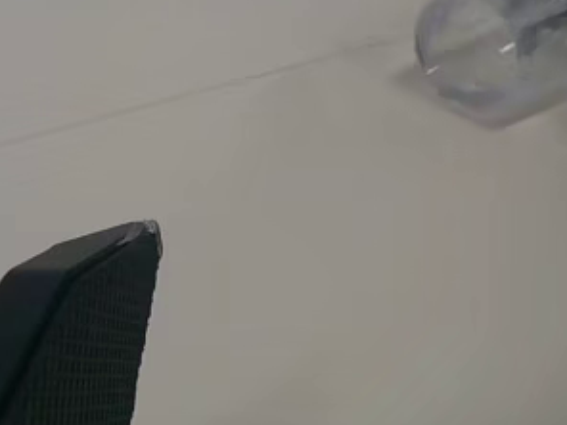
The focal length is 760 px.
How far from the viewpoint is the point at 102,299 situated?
3.31 inches

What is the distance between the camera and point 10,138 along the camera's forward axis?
32.2 centimetres

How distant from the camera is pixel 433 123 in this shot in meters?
0.368

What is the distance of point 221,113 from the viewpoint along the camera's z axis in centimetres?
35.4

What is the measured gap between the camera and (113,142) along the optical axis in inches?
12.83

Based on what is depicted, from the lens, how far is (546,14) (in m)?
0.341

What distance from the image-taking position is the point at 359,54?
0.418 meters

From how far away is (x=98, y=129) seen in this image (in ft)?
1.091

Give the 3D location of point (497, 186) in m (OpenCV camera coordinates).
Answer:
(0.096, -0.012, 0.331)

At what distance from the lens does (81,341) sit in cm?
7.8

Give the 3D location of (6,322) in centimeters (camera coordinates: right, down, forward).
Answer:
(-2.5, 1.0, 7.3)
